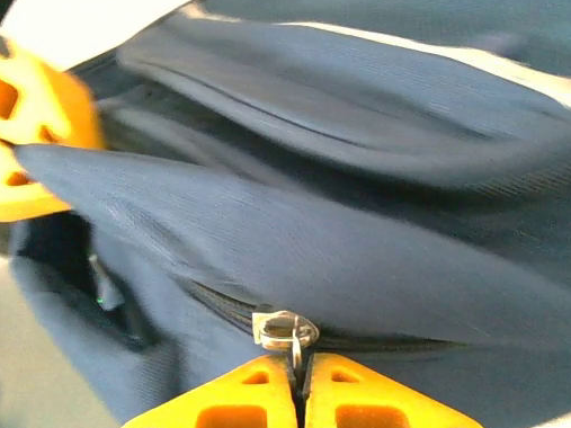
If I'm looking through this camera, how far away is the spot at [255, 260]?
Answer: 9.7 cm
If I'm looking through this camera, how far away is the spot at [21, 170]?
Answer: 12.0 cm
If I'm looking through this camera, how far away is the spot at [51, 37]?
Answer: 63.5 cm
